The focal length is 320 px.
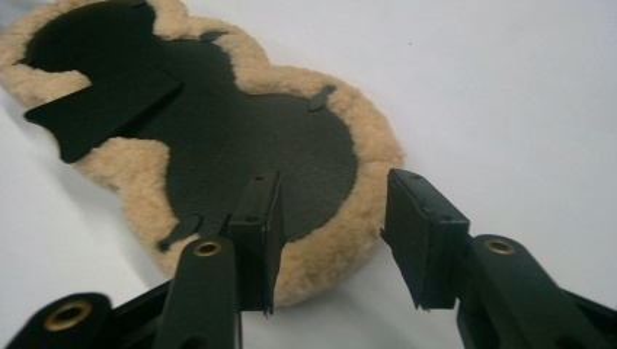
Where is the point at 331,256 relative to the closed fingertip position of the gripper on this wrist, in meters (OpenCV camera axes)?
(0.000, 0.023, 0.010)

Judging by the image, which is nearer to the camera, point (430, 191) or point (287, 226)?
point (430, 191)

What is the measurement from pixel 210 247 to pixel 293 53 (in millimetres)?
195

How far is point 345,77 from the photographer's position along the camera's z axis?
0.710 ft

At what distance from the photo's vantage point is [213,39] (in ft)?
0.67

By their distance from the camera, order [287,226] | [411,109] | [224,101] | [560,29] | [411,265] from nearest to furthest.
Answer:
[411,265] → [287,226] → [224,101] → [411,109] → [560,29]

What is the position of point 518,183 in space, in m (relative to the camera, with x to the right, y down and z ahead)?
(0.111, 0.004, 0.165)

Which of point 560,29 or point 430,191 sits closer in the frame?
point 430,191

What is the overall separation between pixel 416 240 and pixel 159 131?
0.14 meters

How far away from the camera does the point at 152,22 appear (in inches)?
8.56

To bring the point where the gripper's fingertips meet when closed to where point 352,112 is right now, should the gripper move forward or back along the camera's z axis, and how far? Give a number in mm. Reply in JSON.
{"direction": "forward", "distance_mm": 46}

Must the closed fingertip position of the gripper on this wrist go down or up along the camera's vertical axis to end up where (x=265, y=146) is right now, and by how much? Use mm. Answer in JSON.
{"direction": "up", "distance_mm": 23}

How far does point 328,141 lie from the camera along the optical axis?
6.10 inches

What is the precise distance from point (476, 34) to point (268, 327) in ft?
0.81

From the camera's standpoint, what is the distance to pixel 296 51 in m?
0.23

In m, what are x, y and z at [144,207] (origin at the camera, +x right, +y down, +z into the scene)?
(-0.073, 0.014, 0.141)

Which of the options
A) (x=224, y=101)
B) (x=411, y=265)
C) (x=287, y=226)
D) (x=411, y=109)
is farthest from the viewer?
(x=411, y=109)

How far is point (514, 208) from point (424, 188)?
10.1 cm

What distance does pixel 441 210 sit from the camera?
0.246ft

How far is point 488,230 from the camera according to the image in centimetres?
15.1

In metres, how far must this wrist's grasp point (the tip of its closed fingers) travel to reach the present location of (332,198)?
0.03

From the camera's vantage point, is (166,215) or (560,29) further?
(560,29)

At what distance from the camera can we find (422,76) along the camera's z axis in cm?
21.4

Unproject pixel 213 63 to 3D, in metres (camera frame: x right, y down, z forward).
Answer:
(-0.057, -0.069, 0.192)

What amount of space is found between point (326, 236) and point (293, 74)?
0.312 feet

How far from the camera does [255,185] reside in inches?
3.60

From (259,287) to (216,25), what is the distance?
193mm
